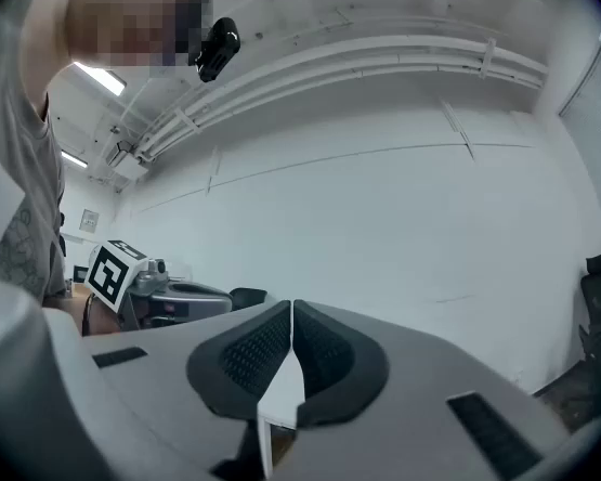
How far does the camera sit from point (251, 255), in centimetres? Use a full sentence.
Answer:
The camera is separated from point (251, 255) by 121.2 centimetres.
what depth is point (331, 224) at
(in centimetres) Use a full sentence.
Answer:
Relative to the camera, point (331, 224) sits at a depth of 106.0 centimetres.
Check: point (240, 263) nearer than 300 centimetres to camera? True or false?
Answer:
True.
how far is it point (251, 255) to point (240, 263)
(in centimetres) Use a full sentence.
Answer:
The real-world distance between point (251, 255) and point (240, 263) is approximately 11.9 centimetres.
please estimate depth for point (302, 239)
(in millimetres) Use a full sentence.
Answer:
Point (302, 239) sits 1106 millimetres from the camera.
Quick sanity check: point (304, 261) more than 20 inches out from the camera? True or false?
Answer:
True.
